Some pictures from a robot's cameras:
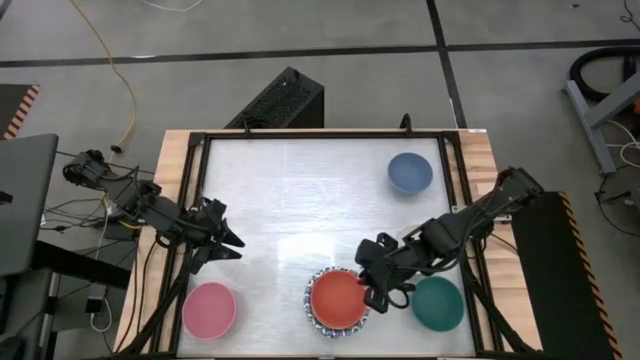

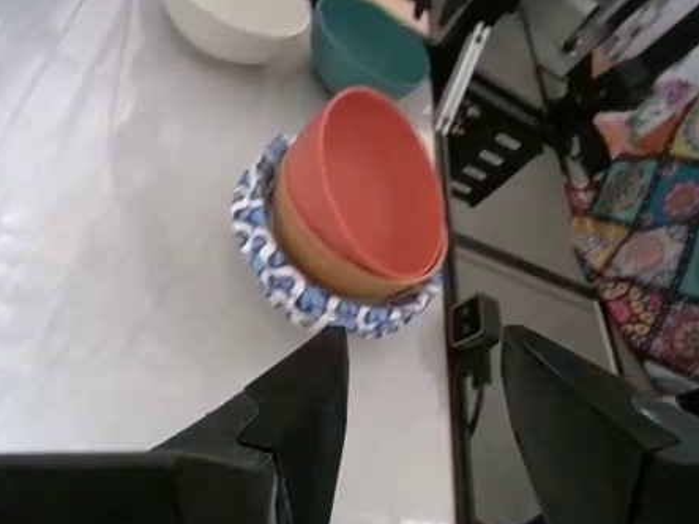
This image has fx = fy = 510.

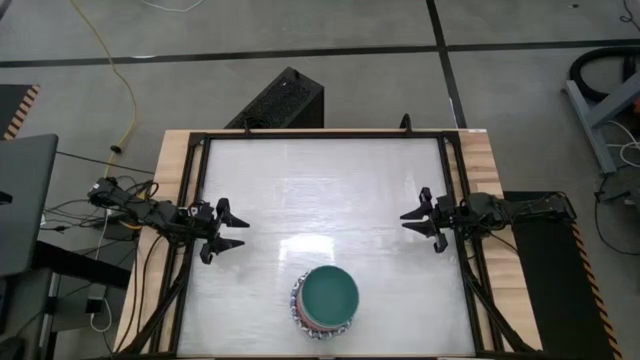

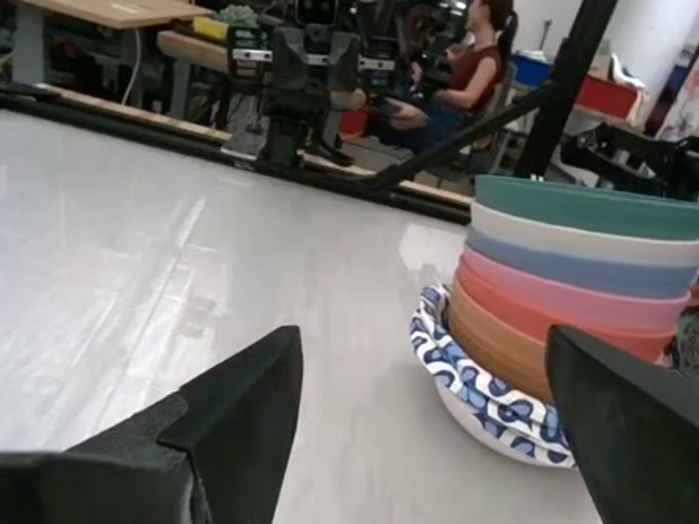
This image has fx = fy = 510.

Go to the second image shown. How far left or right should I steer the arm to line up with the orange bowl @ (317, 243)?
5.3cm to the left

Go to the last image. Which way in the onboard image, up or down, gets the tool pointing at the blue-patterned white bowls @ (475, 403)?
down

